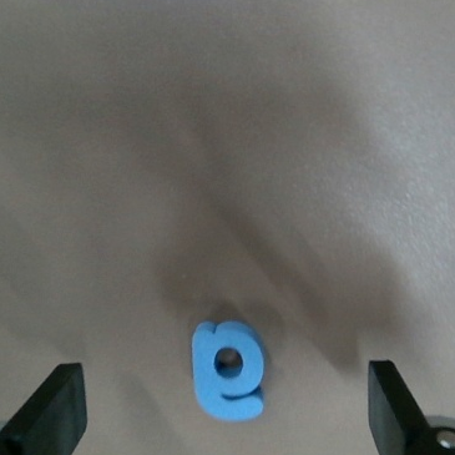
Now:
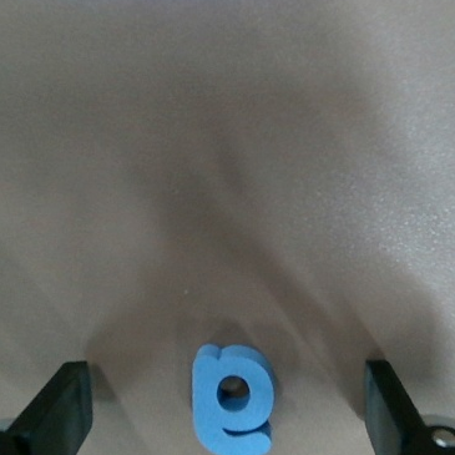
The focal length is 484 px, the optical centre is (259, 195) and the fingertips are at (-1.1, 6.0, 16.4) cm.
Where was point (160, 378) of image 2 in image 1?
[163, 350]
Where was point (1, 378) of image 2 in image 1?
[17, 344]
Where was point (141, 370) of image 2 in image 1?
[146, 345]
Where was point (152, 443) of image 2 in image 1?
[160, 409]
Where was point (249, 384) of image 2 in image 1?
[242, 355]
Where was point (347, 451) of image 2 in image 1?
[332, 412]
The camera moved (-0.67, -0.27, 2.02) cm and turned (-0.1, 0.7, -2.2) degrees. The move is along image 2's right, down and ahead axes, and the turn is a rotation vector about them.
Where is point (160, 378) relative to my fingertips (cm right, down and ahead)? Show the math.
Same point in image 1: (163, 350)
Lens distortion: small
With the camera's turn undone = (163, 350) rotated by (0.1, -0.7, 2.2) degrees = (151, 346)
Parallax in y = 346 - 378 = -32 px
Pixels from centre = 346 - 195 = 151 px
Depth = (focal length * move down - pixels from centre * move ahead) / parallax = (484 * (-0.27) - 151 * 2.02) / (-32) = (-130.68 - 305.02) / (-32) = -435.7 / (-32) = 13.6 cm
Right of the camera = (x - centre x) * depth / focal length = (160 - 259) * 13.6 / 484 = -2.8 cm
Down from the camera = (y - centre y) * depth / focal length = (378 - 195) * 13.6 / 484 = 5.1 cm
Offset = (right, down, depth) - fingertips = (-2.8, 5.1, 13.6) - (-1.1, 6.0, 16.4) = (-1.7, -0.9, -2.8) cm
Between the fingers? maybe
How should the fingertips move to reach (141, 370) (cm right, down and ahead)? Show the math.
Same point in image 1: (146, 345)
Lens distortion: small
With the camera's turn undone = (146, 345) rotated by (0.1, -0.7, 2.2) degrees = (134, 340)
Parallax in y = 340 - 370 = -30 px
Pixels from centre = 340 - 195 = 145 px
Depth = (focal length * move down - pixels from centre * move ahead) / parallax = (484 * (-0.27) - 145 * 2.02) / (-30) = (-130.68 - 292.9) / (-30) = -423.58 / (-30) = 14.1 cm
Right of the camera = (x - centre x) * depth / focal length = (141 - 259) * 14.1 / 484 = -3.4 cm
Down from the camera = (y - centre y) * depth / focal length = (370 - 195) * 14.1 / 484 = 5.1 cm
Offset = (right, down, depth) - fingertips = (-3.4, 5.1, 14.1) - (-1.1, 6.0, 16.4) = (-2.3, -0.9, -2.3) cm
Between the fingers? maybe
